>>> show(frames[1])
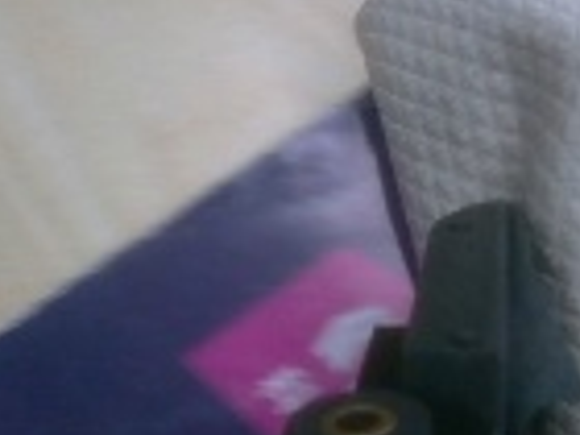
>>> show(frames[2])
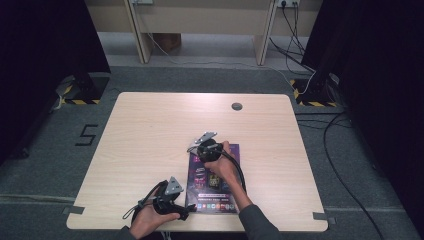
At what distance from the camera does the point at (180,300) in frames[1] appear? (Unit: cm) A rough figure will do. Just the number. 12
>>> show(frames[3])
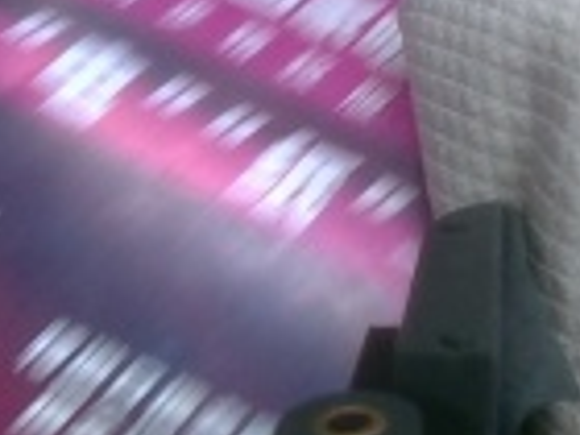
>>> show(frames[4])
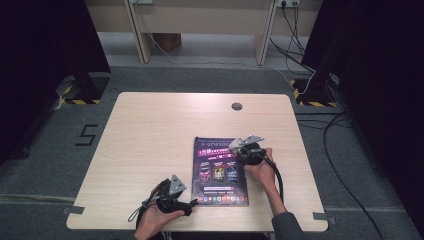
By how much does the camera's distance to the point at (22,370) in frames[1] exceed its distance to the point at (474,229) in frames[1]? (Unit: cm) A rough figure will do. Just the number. 3
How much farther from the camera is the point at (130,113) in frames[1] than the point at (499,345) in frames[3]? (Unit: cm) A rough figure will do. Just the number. 7
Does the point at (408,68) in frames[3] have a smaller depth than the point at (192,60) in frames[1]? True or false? True
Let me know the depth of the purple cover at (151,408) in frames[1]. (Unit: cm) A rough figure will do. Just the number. 11
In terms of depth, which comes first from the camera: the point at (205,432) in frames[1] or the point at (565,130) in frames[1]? point at (565,130) in frames[1]
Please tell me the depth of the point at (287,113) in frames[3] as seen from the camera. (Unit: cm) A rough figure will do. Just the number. 13
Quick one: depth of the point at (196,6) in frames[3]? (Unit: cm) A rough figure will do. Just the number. 14
